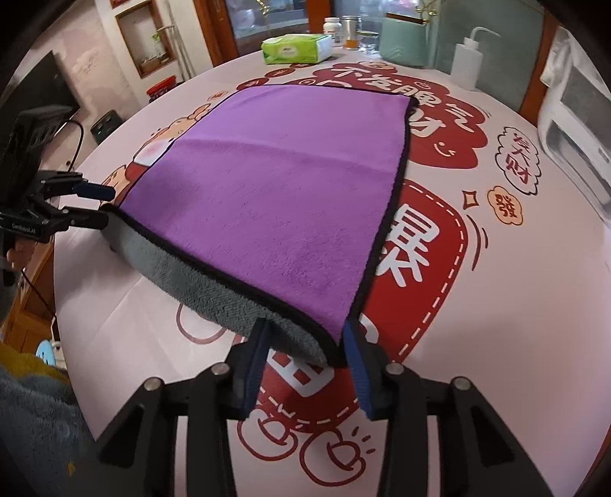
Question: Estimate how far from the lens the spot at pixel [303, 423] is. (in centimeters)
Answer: It's about 11.8 cm away.

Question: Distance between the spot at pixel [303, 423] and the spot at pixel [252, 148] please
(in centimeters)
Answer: Roughly 24.6 cm in a straight line.

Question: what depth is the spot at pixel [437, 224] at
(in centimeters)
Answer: The camera is 16.7 cm from the spot at pixel [437, 224].

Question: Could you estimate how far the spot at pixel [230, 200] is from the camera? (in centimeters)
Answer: I'd say 19.2 cm.

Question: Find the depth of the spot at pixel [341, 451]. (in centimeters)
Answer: Looks like 10.7 cm.

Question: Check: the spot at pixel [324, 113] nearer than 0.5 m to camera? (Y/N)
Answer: Y

